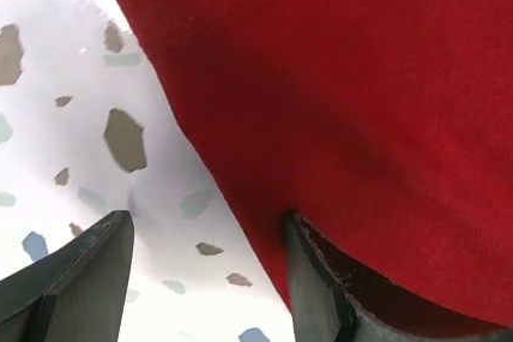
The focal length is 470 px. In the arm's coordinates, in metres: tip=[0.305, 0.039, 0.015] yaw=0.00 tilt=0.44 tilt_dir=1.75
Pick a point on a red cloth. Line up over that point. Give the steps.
Red cloth: pixel (372, 34)
Where the gripper would land: (208, 214)
Error right in the picture ≈ 0.045 m
Error up in the picture ≈ 0.059 m
Picture right, in the arm's axes = (cos(yaw), sin(yaw)) = (cos(0.00), sin(0.00)) = (1.000, 0.000)
Picture up, in the arm's axes = (-sin(yaw), cos(yaw)) = (0.000, 1.000)
Move = error right · picture right + error up · picture up = 0.045 · (1.000, 0.000) + 0.059 · (0.000, 1.000) = (0.045, 0.059) m
Goal = tip + move = (0.305, 0.039) + (0.045, 0.059) = (0.350, 0.098) m
Distance to move = √(0.045² + 0.059²) = 0.074 m
Lined up already (within 0.02 m)? 0.074 ≥ 0.02, so no
